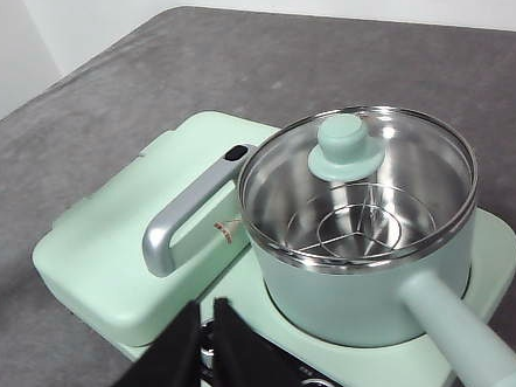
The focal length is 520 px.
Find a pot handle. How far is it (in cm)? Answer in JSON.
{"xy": [500, 380], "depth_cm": 25.8}
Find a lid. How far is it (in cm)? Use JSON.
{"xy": [398, 158], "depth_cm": 38.9}
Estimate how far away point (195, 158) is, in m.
0.523
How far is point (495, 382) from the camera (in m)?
0.259
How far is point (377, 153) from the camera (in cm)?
34.2
